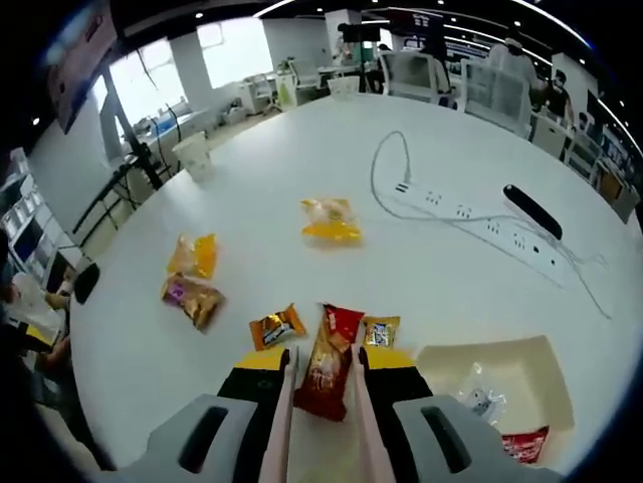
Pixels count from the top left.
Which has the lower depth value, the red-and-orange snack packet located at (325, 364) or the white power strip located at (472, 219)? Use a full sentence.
In this photo, of the red-and-orange snack packet located at (325, 364) and the white power strip located at (472, 219), the one closer to the camera is the red-and-orange snack packet.
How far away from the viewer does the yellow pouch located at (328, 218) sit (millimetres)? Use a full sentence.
From the lens, the yellow pouch located at (328, 218) is about 203 mm away.
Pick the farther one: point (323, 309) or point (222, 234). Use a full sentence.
Measured from the camera, the farther of point (323, 309) and point (222, 234) is point (222, 234).
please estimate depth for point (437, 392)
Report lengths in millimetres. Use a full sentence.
By my estimate, point (437, 392) is 104 mm from the camera.
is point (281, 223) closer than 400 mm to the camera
yes
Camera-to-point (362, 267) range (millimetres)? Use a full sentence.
Seen from the camera, point (362, 267) lies at a depth of 189 mm.
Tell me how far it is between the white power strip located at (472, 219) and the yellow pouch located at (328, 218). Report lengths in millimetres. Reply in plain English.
Straight-line distance, the white power strip located at (472, 219) to the yellow pouch located at (328, 218): 172 mm.
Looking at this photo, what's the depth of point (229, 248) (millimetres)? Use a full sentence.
Along the camera's viewing axis, point (229, 248) is 227 mm out.
